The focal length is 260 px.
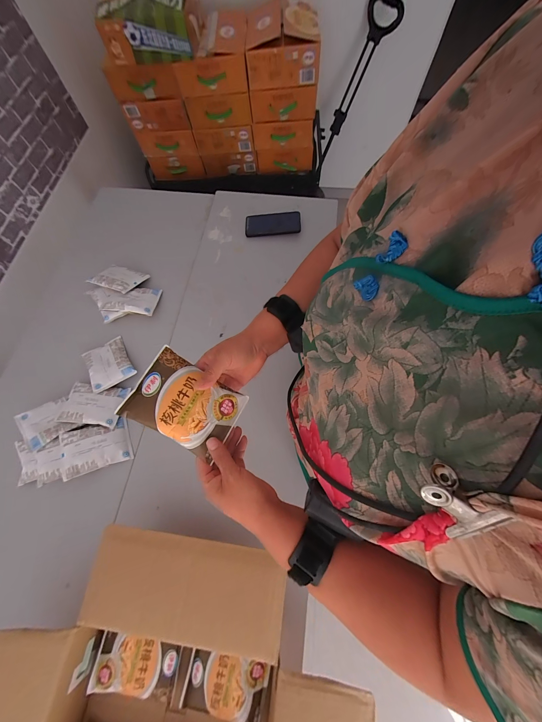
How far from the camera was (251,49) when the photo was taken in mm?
872

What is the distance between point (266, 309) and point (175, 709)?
655 mm

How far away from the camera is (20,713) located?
0.34 metres

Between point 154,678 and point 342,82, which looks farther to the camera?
point 342,82

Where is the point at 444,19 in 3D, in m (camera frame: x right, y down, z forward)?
(0.870, -1.713, 1.290)

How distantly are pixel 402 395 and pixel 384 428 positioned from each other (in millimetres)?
29

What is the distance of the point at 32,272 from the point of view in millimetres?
924

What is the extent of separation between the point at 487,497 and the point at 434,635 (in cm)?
18.6

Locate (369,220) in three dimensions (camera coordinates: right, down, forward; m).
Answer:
(0.094, -0.134, 0.245)

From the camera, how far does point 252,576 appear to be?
0.39m

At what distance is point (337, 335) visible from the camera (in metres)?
0.25

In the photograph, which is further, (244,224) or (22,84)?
(22,84)

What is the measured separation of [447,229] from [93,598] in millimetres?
630

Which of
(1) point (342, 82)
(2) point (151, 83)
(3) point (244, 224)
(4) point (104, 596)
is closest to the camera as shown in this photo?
(4) point (104, 596)

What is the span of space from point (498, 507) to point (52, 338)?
123.4 cm

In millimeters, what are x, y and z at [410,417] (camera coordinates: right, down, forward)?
(101, 41, 188)

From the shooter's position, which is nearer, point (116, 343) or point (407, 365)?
point (407, 365)

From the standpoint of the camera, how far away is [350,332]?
0.788 feet

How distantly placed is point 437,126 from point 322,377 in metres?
0.21

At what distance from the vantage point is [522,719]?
15.5 cm

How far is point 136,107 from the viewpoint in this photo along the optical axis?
109.8cm

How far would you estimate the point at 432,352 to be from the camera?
175 millimetres

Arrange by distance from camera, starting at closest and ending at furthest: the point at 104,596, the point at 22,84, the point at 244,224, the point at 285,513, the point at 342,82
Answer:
the point at 285,513 < the point at 104,596 < the point at 244,224 < the point at 22,84 < the point at 342,82
